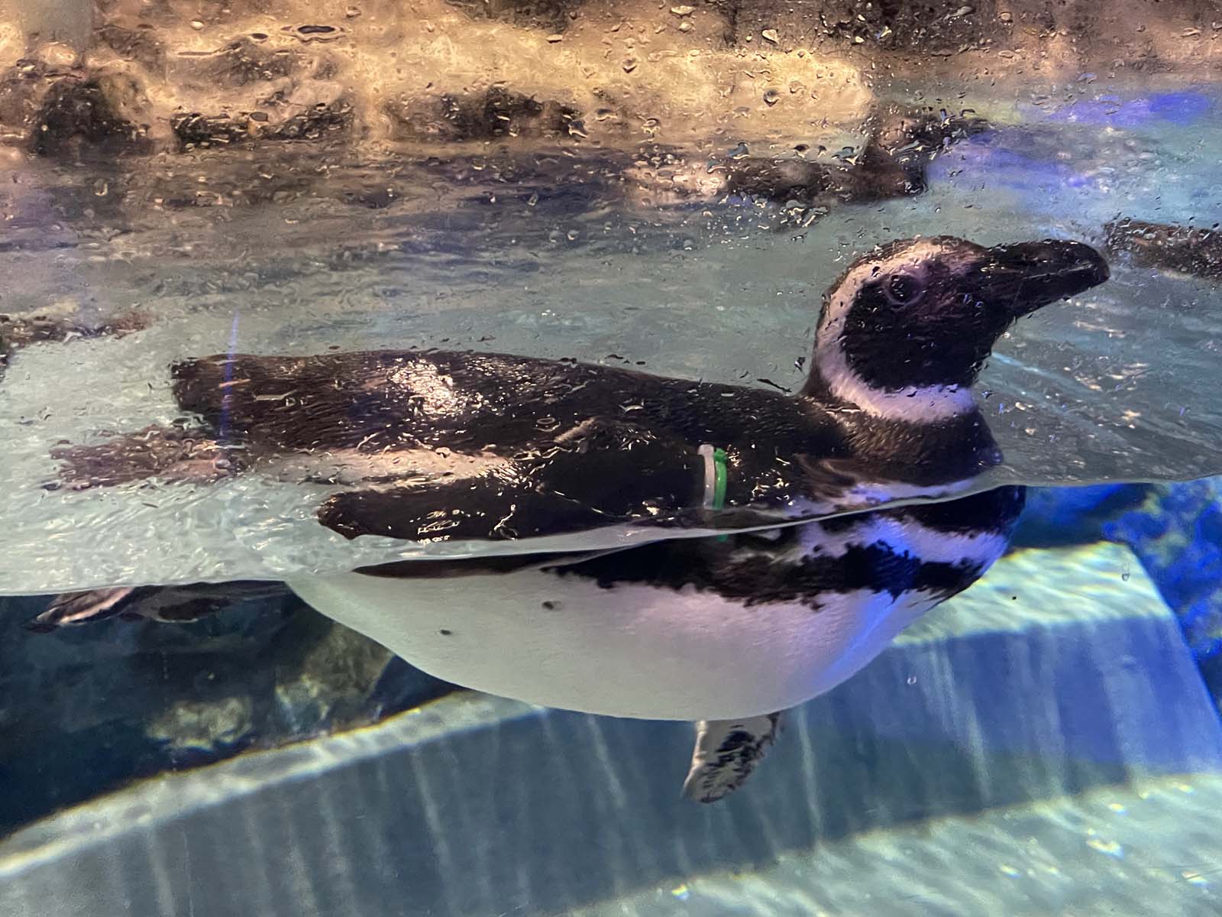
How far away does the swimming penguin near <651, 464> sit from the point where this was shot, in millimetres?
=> 632
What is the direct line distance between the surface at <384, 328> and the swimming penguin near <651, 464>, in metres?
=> 0.171
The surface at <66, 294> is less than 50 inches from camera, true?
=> Yep
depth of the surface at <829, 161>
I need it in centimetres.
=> 57.9
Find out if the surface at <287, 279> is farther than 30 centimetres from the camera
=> Yep
